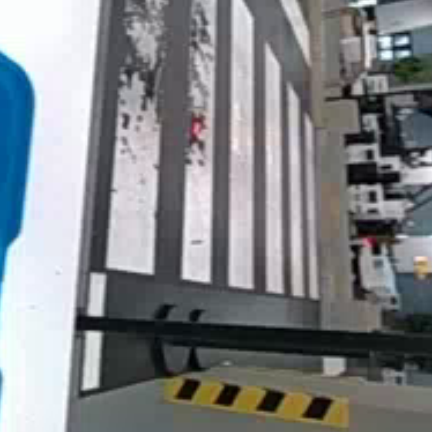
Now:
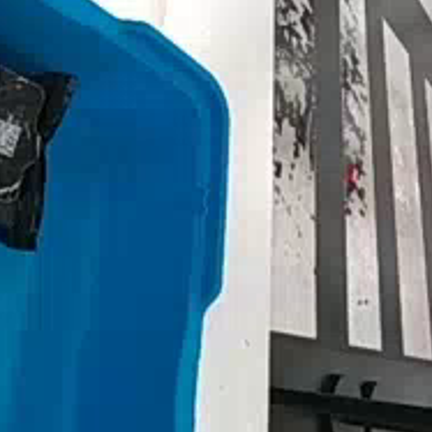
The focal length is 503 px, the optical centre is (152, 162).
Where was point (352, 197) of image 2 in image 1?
[193, 148]
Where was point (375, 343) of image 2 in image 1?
[204, 276]
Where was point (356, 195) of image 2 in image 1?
[197, 146]
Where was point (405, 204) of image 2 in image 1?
[240, 155]
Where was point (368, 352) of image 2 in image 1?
[197, 284]
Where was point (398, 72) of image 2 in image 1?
[242, 35]
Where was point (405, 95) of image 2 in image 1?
[247, 56]
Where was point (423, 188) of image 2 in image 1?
[256, 141]
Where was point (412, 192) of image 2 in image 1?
[246, 145]
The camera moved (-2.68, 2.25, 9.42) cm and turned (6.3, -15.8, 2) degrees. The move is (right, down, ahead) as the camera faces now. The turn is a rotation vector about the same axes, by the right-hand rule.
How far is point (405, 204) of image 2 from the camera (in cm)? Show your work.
Match in image 1: (240, 155)
Lens distortion: small
Corrected for the turn = (240, 155) rotated by (-6.3, 15.8, -2) degrees = (396, 207)
Parallax in x = 396 − 405 = -9 px, too small to triangulate
Estimated depth ≈ 314.6 cm
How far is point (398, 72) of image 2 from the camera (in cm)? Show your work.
Match in image 1: (242, 35)
Lens distortion: small
Corrected for the turn = (242, 35) rotated by (-6.3, 15.8, -2) degrees = (389, 78)
Parallax in x = 389 − 398 = -9 px, too small to triangulate
Estimated depth ≈ 348.8 cm
